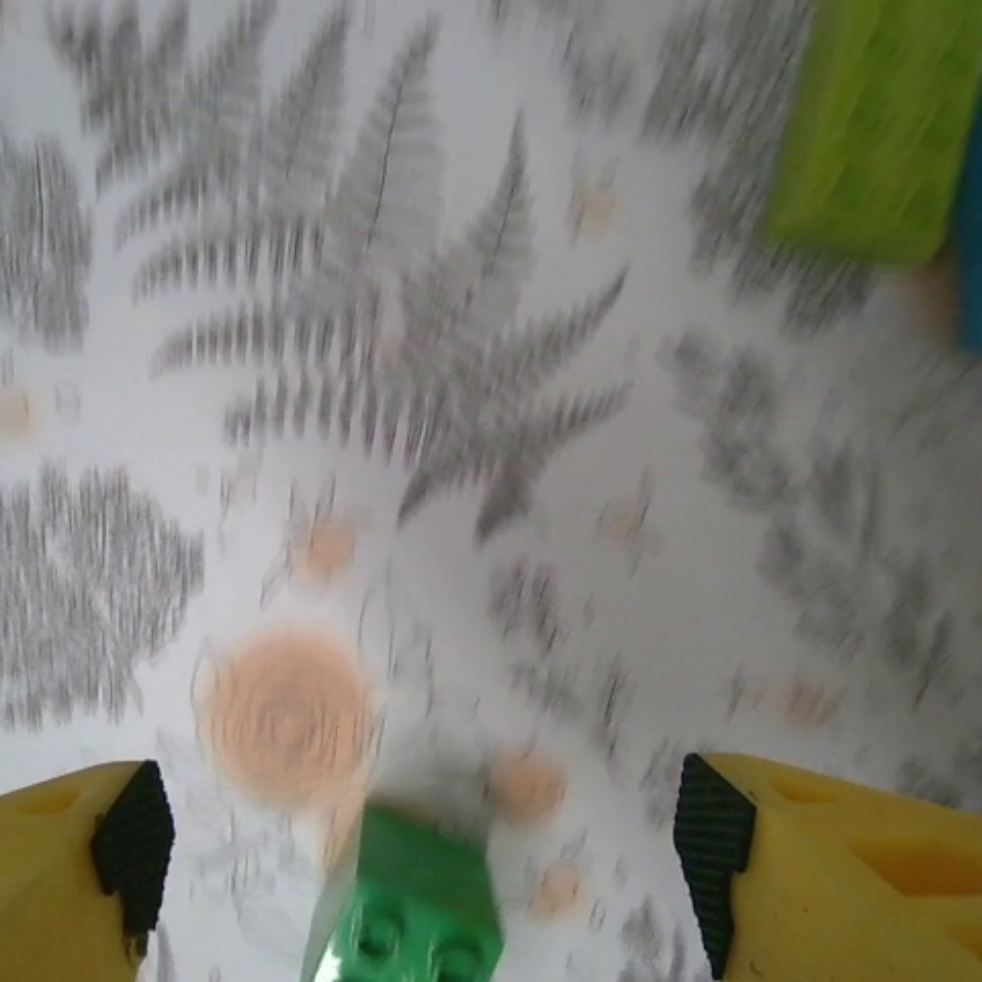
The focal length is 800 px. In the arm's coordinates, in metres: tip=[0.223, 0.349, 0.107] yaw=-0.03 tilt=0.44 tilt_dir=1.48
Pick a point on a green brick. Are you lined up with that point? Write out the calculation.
Green brick: at (410, 931)
Spot straight below the gripper: (409, 642)
Offset right in the picture ≈ -0.002 m
Offset up in the picture ≈ -0.047 m
Picture right, in the arm's axes = (cos(yaw), sin(yaw)) = (cos(-0.03), sin(-0.03)) = (1.000, -0.030)
Picture up, in the arm's axes = (-sin(yaw), cos(yaw)) = (0.030, 1.000)
Move = offset right × picture right + offset up × picture up = -0.002 × (1.000, -0.030) + (-0.047) × (0.030, 1.000) = (-0.003, -0.047) m
New position = tip + move = (0.223, 0.349) + (-0.003, -0.047) = (0.220, 0.302) m
Distance to move = √((-0.003)² + (-0.047)²) = 0.047 m
Lined up (within 0.02 m)? 0.047 ≥ 0.02, so no
